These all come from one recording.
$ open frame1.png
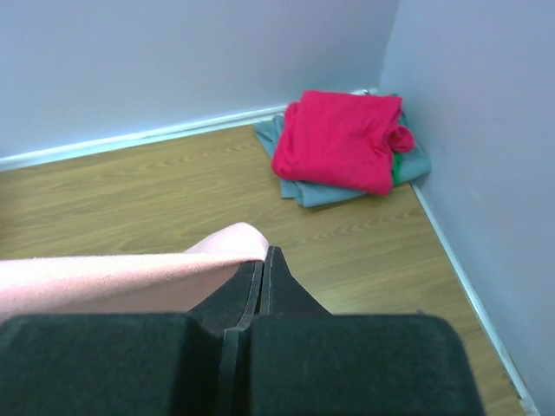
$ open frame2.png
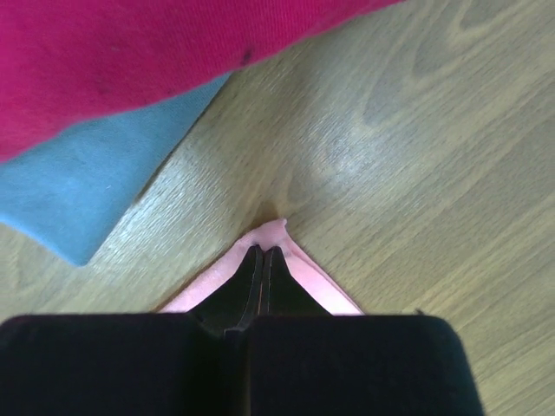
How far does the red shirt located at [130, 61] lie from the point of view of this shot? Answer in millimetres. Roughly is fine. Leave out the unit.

65

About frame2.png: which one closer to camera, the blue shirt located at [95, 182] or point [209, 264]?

blue shirt located at [95, 182]

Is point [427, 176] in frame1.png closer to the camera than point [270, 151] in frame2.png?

No

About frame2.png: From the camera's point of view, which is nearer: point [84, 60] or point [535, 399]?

point [84, 60]

